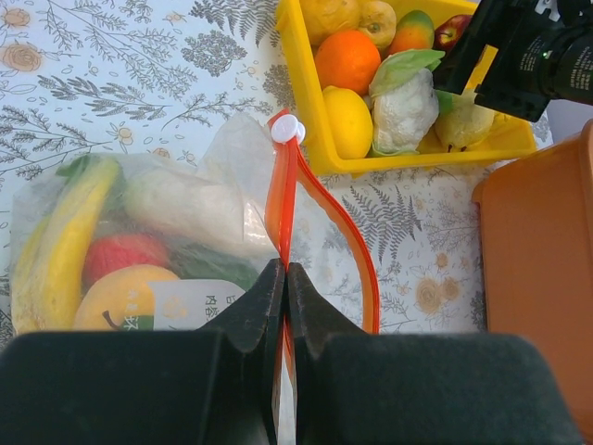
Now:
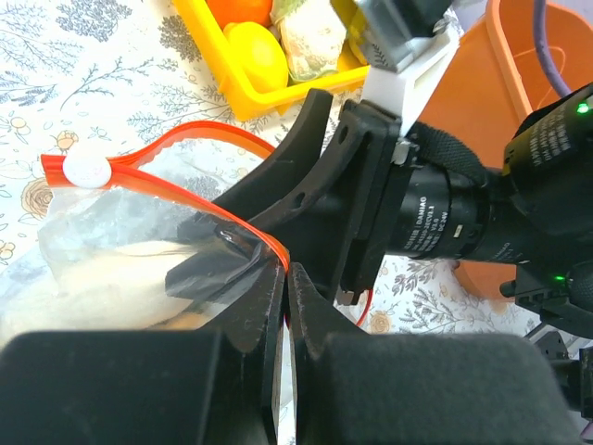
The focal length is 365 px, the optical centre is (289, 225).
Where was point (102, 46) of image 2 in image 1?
[212, 80]
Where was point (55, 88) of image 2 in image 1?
[163, 109]
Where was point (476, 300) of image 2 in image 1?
hidden
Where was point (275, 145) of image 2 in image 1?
[341, 204]
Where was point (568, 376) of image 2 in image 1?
out of view
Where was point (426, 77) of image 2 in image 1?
moved
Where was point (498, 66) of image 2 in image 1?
[581, 189]
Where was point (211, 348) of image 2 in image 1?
on the gripper
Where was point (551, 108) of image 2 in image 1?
moved
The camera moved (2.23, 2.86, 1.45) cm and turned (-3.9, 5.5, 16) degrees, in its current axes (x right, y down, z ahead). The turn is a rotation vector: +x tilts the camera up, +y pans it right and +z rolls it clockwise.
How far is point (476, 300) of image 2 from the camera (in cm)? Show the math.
Match in image 1: hidden, so can't triangulate
Depth ≈ 49.9 cm
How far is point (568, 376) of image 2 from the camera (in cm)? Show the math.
Match in image 1: out of view, so can't triangulate
Depth ≈ 45.0 cm
